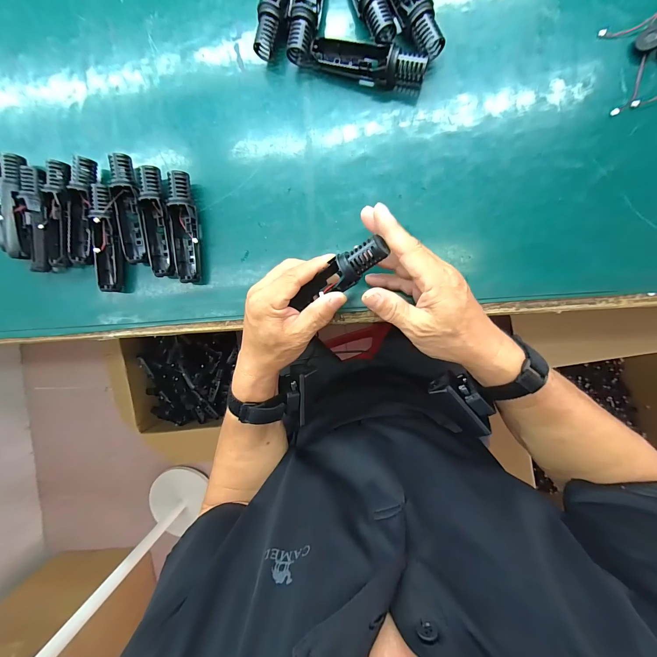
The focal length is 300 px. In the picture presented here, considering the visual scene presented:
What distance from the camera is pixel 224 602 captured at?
20.8 centimetres

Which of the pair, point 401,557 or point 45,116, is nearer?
point 401,557

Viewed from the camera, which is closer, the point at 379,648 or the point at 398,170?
the point at 379,648

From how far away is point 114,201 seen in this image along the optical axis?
34.7 cm

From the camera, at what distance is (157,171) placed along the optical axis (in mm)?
342

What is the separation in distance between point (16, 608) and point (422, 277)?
1875 millimetres

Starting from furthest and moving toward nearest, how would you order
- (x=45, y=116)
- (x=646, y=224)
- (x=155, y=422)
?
(x=155, y=422) → (x=45, y=116) → (x=646, y=224)

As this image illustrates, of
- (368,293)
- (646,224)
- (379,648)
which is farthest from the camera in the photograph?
(646,224)

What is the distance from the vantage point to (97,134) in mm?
370

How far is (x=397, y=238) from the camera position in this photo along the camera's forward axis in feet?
0.820

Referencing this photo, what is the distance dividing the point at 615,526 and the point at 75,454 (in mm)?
1924

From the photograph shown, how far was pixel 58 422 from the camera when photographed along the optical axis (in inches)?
53.43

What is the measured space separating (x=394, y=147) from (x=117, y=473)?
1949 mm

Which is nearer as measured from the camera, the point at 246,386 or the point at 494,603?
the point at 494,603

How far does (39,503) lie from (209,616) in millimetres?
1751

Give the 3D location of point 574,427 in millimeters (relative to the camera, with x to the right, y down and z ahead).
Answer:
(224, 90, 271)

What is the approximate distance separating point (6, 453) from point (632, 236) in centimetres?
194.0

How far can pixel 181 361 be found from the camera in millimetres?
919

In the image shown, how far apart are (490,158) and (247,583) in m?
0.440

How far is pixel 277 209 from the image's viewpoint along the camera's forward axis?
0.348m

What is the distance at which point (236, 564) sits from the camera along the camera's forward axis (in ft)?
0.772

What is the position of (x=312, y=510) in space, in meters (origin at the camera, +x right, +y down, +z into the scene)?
(-0.014, 0.159, 0.260)

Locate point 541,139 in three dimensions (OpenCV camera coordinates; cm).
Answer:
(21.9, -19.4, 30.6)
